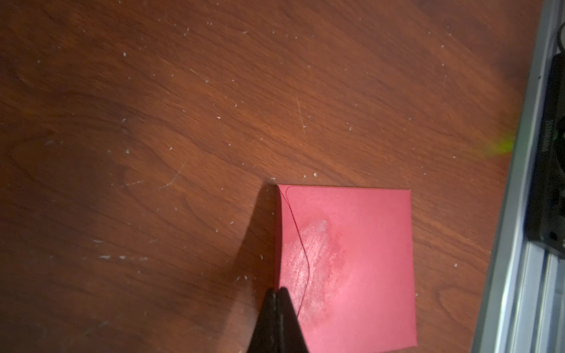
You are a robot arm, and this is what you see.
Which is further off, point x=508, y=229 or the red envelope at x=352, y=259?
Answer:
Point x=508, y=229.
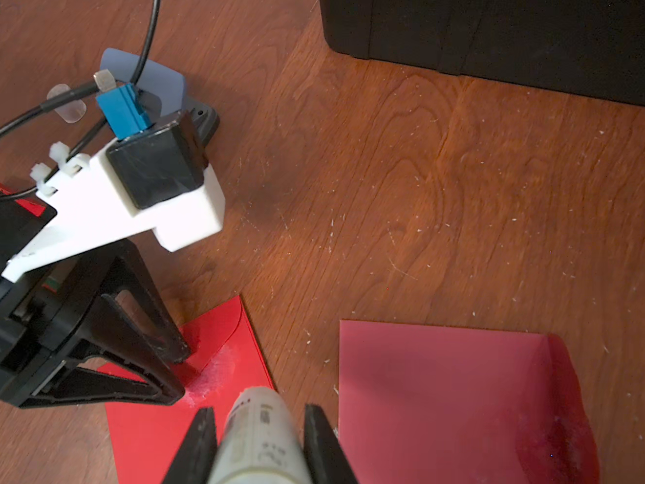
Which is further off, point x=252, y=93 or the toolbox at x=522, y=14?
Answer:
Point x=252, y=93.
